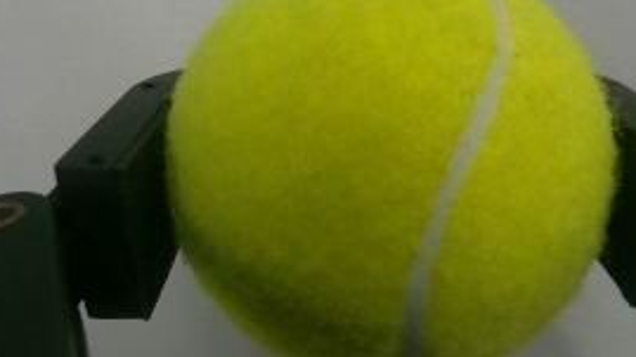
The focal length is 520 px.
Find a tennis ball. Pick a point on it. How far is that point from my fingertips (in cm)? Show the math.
Where the fingertips would meet: at (375, 143), depth ≈ 11.2 cm
Tennis ball: at (388, 161), depth ≈ 5.9 cm
Forward = object depth - fingertip depth = 5.9 - 11.2 = -5.3 cm
Right of the fingertips ≈ -0.3 cm
Down from the fingertips ≈ -0.1 cm
Distance = √(forward² + right² + down²) = √((-5.3)² + (-0.3)² + (-0.1)²) = 5.3 cm
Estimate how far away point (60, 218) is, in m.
0.07
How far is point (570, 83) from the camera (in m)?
0.07
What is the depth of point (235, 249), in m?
0.07
